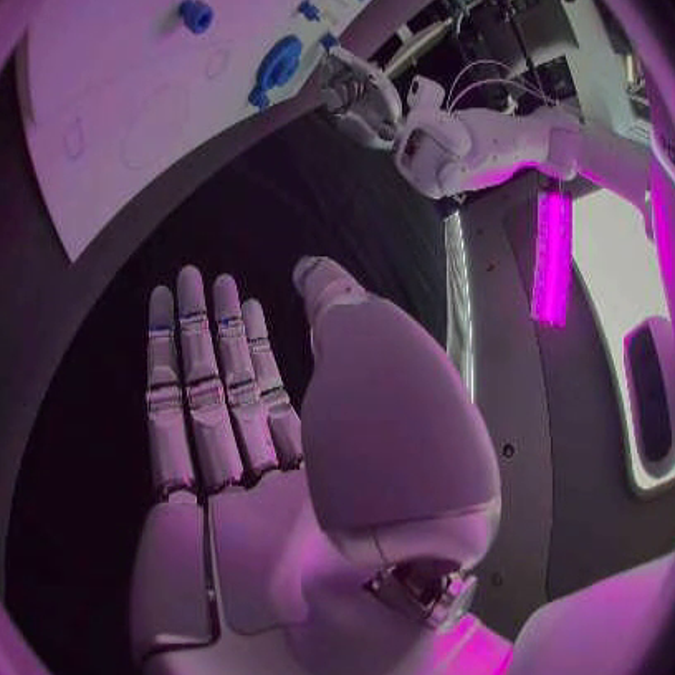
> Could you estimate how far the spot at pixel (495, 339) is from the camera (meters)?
1.722 m
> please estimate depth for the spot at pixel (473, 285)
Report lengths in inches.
84.2 in
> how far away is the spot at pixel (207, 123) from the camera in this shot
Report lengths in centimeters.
15.9 cm
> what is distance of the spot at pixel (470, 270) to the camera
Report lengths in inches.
88.6 in
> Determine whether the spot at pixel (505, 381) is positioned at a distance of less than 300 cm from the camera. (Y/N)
Y
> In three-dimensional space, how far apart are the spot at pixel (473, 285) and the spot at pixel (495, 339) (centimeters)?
62.7 cm
